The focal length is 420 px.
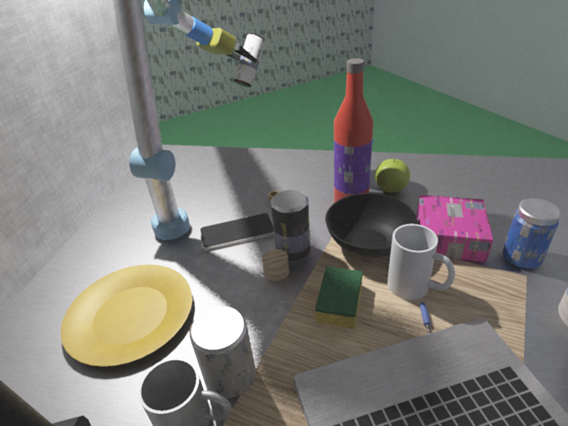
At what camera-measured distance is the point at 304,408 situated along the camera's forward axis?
21.26 inches

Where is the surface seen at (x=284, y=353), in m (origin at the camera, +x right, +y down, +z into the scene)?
(0.001, 0.209, 0.622)

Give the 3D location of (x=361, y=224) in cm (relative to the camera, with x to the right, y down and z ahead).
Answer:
(15.6, 2.2, 83.8)

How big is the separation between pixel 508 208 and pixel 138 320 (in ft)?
2.450

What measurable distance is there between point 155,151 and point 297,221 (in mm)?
288

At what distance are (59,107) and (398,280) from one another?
0.725m

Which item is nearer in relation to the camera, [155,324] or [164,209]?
[155,324]

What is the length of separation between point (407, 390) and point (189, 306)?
35.6cm

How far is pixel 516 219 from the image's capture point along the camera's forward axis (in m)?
0.691

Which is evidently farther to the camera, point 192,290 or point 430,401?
point 192,290

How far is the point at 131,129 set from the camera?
3.544 feet

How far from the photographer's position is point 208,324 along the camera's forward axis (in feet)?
1.763

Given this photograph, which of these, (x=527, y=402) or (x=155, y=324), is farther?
(x=155, y=324)

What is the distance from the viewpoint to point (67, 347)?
639 mm

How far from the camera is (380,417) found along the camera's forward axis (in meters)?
0.523

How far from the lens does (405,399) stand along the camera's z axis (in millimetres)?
540

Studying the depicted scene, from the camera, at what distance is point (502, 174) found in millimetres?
959
